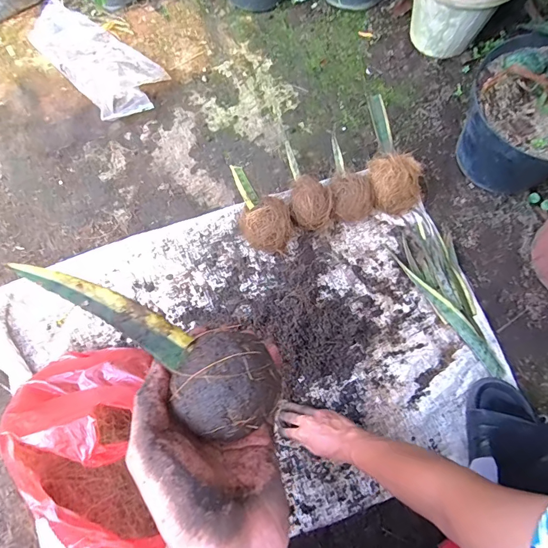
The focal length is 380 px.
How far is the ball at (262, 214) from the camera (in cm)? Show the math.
Endpoints: (241, 167), (253, 247)
Actual size ≈ 16.1 cm
Apparent size = √((253 − 241)² + (247 − 167)²) = 81 px
Depth = focal length × actual size / apparent size = 380 × 16.1 / 81 = 75.5 cm
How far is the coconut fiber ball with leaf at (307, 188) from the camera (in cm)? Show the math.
Endpoints: (289, 143), (297, 223)
Actual size ≈ 17.0 cm
Apparent size = √((297 − 289)² + (223 − 143)²) = 80 px
Depth = focal length × actual size / apparent size = 380 × 17.0 / 80 = 80.8 cm
